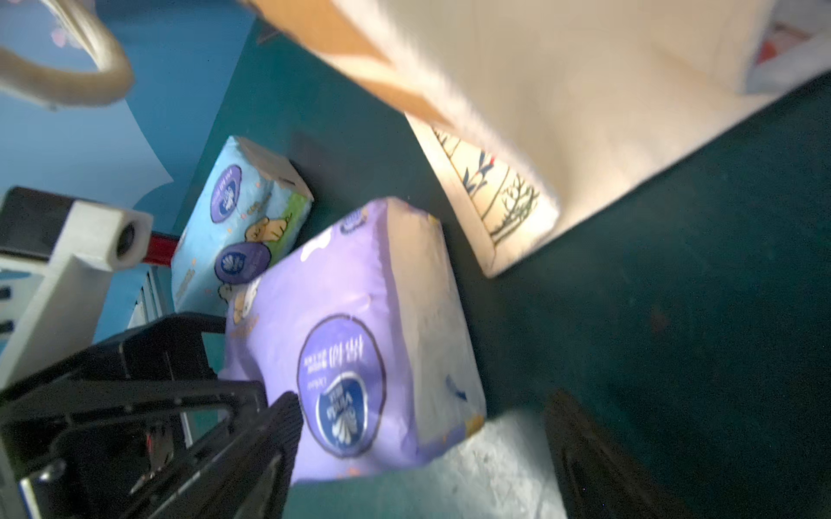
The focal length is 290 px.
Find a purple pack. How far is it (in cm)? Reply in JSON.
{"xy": [347, 328], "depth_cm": 11.4}
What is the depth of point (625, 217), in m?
0.12
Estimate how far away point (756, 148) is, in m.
0.10
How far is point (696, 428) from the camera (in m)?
0.09
